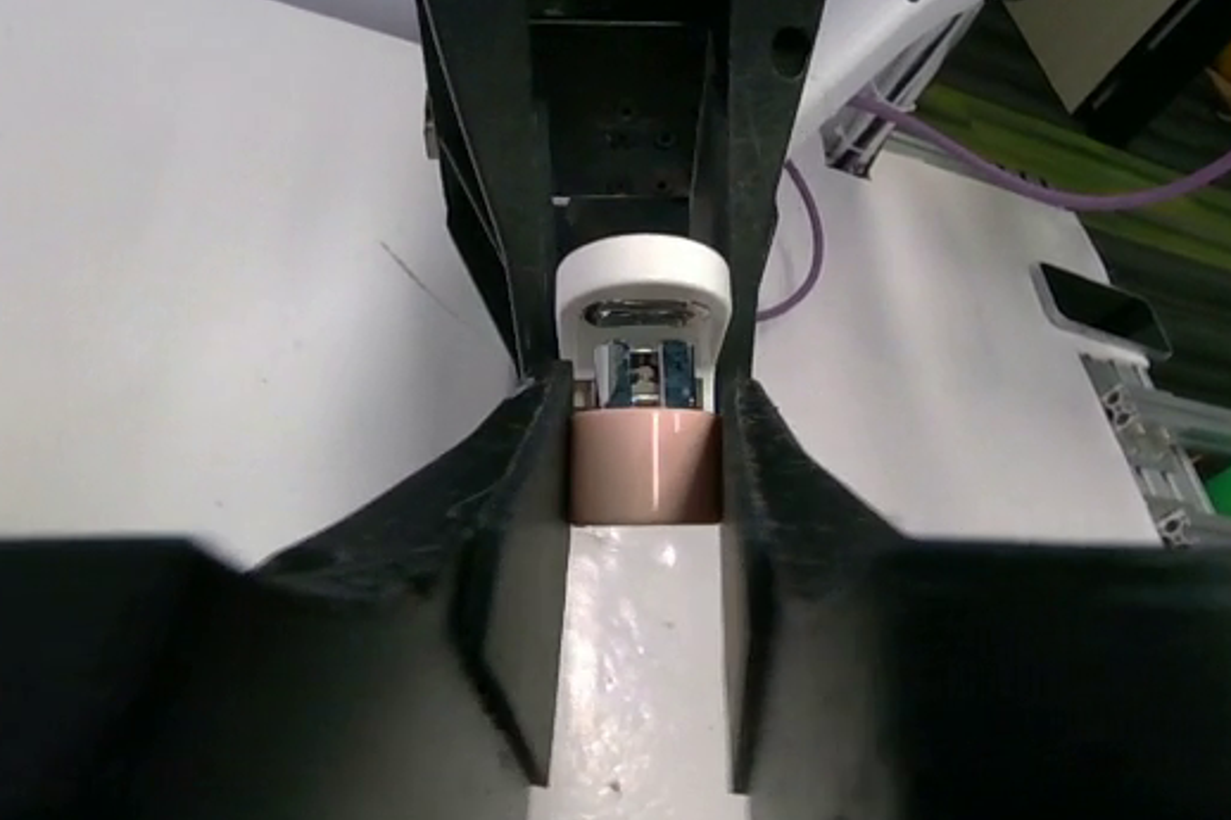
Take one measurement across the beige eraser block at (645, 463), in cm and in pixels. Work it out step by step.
Actual span ≈ 1.5 cm
Edge pixels: (645, 410), (645, 524)
Apparent span = 524 - 410 = 114 px
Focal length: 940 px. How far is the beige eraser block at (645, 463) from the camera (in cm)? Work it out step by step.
Depth = focal length × actual span / apparent span = 940 × 1.5 / 114 = 12.4 cm
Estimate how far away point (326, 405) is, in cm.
49.3
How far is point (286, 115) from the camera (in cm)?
61.2
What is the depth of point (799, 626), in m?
0.04
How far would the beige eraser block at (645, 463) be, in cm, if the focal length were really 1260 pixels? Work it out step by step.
Depth = focal length × actual span / apparent span = 1260 × 1.5 / 114 = 16.6 cm
